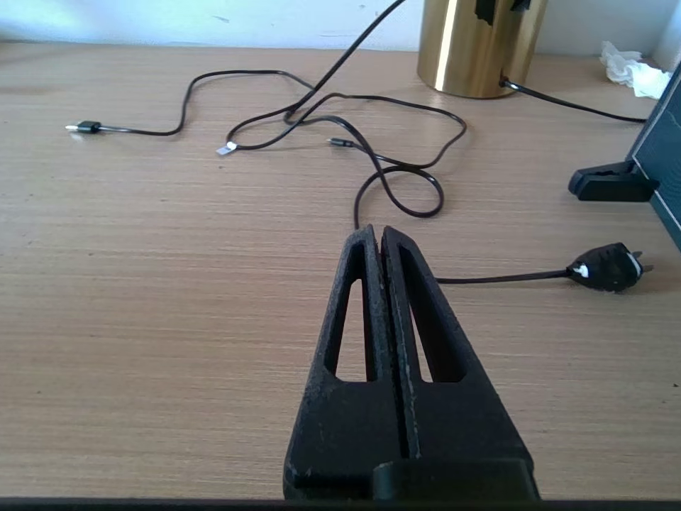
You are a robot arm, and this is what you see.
> Compute the depth of the black plug seen at (608, 270) in camera coordinates. [millimeters]
Approximately 303 mm.
> Width across the black plug seen at (608, 270), please. [millimeters]
Approximately 31 mm.
> Sanity check: how long is the black plug seen at (608, 270) really? [millimeters]
Approximately 46 mm.
